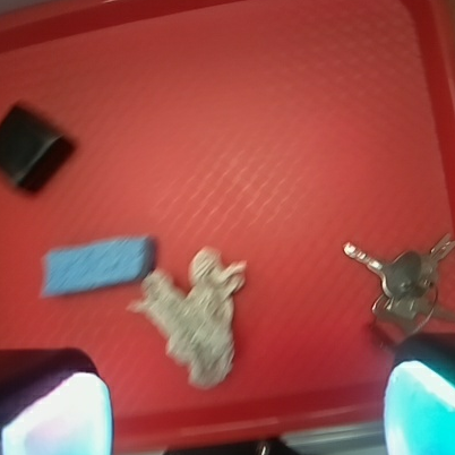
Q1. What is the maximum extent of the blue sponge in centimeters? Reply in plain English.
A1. In real life, the blue sponge is about 7.1 cm long.

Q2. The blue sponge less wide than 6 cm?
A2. yep

